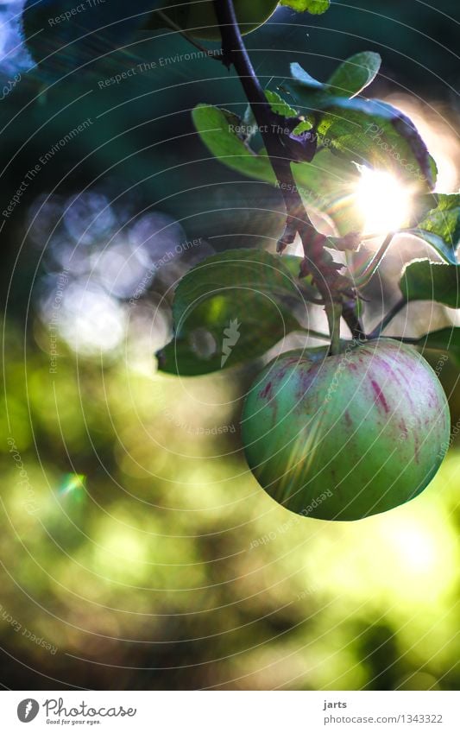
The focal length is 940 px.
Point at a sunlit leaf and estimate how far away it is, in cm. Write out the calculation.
Position in the image: (375, 138)
Edges: (322, 109), (432, 169)
Size in the image = √((432 − 322)² + (169 − 109)²) = 125 px
Real size ≈ 4.1 cm
Depth = focal length × real size ÷ size in the image = 940 × 4.1 ÷ 125 = 30.8 cm
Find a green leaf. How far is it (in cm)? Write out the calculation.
Position in the image: (231, 312)
Edges: (159, 367), (297, 258)
Size in the image = √((297 − 159)² + (367 − 258)²) = 176 px
Real size ≈ 6.9 cm
Depth = focal length × real size ÷ size in the image = 940 × 6.9 ÷ 176 = 36.9 cm
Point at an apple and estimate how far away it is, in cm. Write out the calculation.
Position in the image: (345, 430)
Edges: (245, 447), (447, 411)
Size in the image = √((447 − 245)² + (447 − 411)²) = 205 px
Real size ≈ 7.4 cm
Depth = focal length × real size ÷ size in the image = 940 × 7.4 ÷ 205 = 33.9 cm
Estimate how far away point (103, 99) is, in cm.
48.7
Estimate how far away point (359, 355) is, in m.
0.342
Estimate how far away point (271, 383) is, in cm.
34.9
